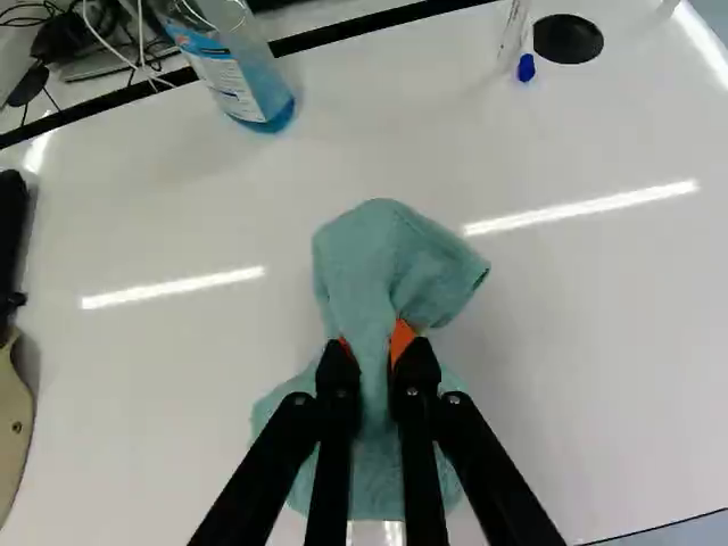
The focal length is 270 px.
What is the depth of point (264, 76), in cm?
28.5
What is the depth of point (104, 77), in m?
0.402
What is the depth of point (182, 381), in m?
0.274
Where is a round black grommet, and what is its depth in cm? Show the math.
Pixel: (567, 39)
Opposite edges: (534, 39), (603, 39)
Apparent size = 603 - 534 = 69 px
True size ≈ 8.4 cm
Distance from the camera = focal length · true size / apparent size = 270 · 8.4 / 69 = 32.9 cm
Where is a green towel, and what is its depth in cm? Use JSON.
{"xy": [388, 264], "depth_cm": 14.6}
